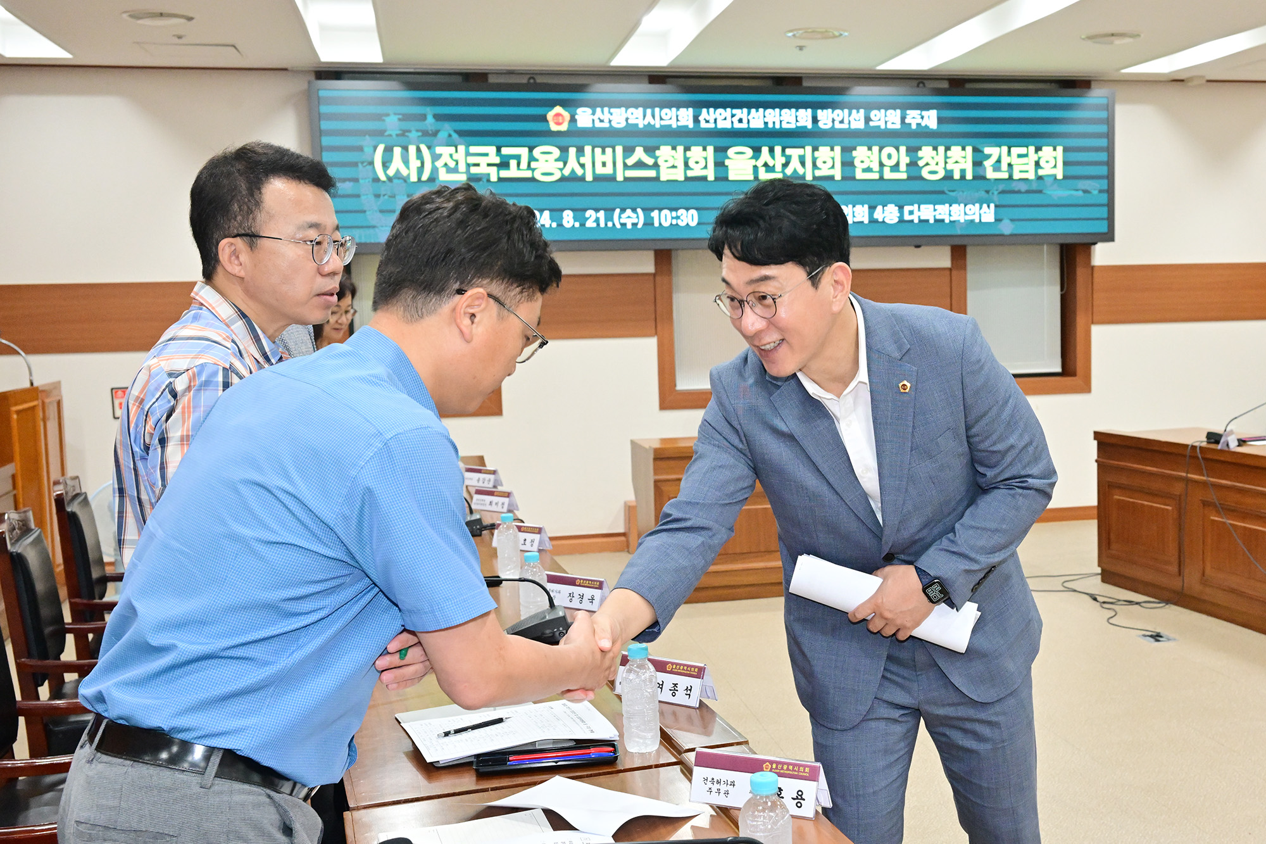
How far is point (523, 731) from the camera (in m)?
1.681
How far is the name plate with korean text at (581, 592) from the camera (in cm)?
234.6
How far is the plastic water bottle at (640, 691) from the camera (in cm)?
168.8
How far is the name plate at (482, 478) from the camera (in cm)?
410.2
